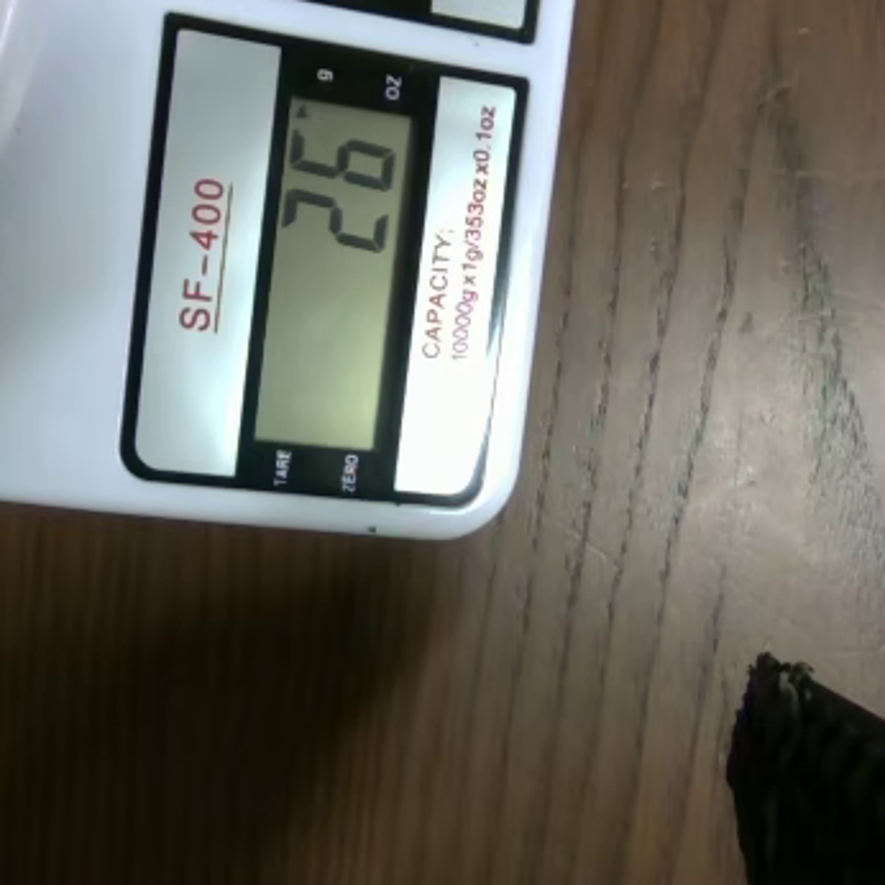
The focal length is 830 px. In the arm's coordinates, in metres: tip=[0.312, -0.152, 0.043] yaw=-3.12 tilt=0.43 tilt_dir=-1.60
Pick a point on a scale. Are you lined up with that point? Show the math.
Scale: at (203, 333)
Spot straight below the gripper: (342, 608)
Error right in the image ≈ -0.022 m
Error up in the image ≈ 0.046 m
Image right, in the arm's axes = (cos(yaw), sin(yaw)) = (cos(-3.12), sin(-3.12)) = (-1.000, -0.022)
Image up, in the arm's axes = (-sin(yaw), cos(yaw)) = (0.022, -1.000)
Move = error right × image right + error up × image up = -0.022 × (-1.000, -0.022) + 0.046 × (0.022, -1.000) = (0.023, -0.046) m
Target = tip + move = (0.312, -0.152) + (0.023, -0.046) = (0.335, -0.198) m
Distance to move = √(0.023² + (-0.046)²) = 0.051 m
Lined up (within 0.02 m)? 0.051 ≥ 0.02, so no
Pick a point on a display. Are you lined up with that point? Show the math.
Display: at (344, 141)
Spot straight below the gripper: (342, 608)
Error right in the image ≈ -0.001 m
Error up in the image ≈ 0.076 m
Image right, in the arm's axes = (cos(yaw), sin(yaw)) = (cos(-3.12), sin(-3.12)) = (-1.000, -0.022)
Image up, in the arm's axes = (-sin(yaw), cos(yaw)) = (0.022, -1.000)
Move = error right × image right + error up × image up = -0.001 × (-1.000, -0.022) + 0.076 × (0.022, -1.000) = (0.003, -0.076) m
Target = tip + move = (0.312, -0.152) + (0.003, -0.076) = (0.315, -0.228) m
Distance to move = √(0.003² + (-0.076)²) = 0.076 m
Lined up (within 0.02 m)? 0.076 ≥ 0.02, so no
